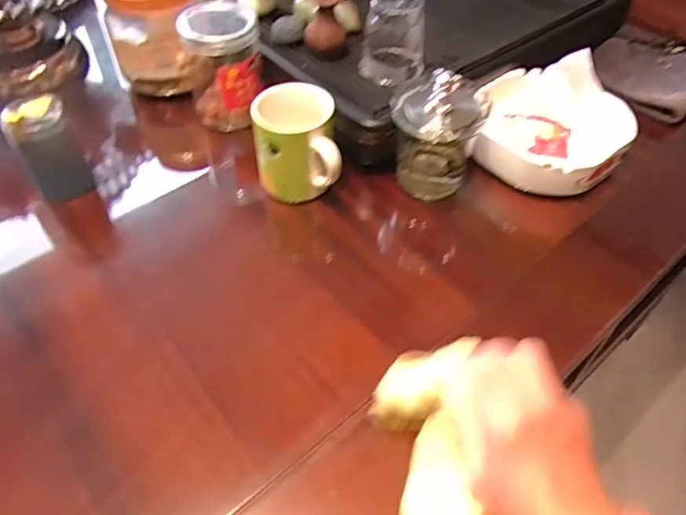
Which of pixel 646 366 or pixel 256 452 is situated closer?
pixel 256 452

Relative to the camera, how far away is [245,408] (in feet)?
1.365

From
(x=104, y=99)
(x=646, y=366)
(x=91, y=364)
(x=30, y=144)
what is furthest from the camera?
(x=646, y=366)

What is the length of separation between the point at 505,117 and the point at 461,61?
0.107 m

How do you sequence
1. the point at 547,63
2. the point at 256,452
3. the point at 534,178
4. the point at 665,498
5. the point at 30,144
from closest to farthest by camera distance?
the point at 256,452 < the point at 30,144 < the point at 534,178 < the point at 547,63 < the point at 665,498

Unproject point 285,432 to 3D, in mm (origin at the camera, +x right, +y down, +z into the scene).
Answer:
(-43, 129, 403)

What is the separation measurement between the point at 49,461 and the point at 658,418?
94.7cm

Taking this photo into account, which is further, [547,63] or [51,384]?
[547,63]

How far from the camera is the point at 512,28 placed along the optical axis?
0.682m

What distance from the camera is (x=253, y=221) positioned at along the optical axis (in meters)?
0.551

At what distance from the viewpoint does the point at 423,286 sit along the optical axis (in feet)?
1.613

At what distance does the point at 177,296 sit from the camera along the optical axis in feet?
1.600

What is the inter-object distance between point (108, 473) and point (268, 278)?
0.662 feet

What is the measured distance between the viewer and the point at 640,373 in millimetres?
983

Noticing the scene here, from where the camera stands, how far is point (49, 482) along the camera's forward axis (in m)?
0.375

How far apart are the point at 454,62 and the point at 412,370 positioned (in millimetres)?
412

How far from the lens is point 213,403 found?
1.376ft

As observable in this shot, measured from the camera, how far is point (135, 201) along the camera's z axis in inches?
29.89

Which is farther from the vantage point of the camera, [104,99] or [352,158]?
[104,99]

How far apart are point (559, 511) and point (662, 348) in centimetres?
89.1

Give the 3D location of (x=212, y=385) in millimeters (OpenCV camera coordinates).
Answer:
(-103, 101, 429)

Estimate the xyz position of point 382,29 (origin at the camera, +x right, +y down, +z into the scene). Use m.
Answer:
(0.040, -0.233, 0.558)

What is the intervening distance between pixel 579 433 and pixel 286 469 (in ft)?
0.643
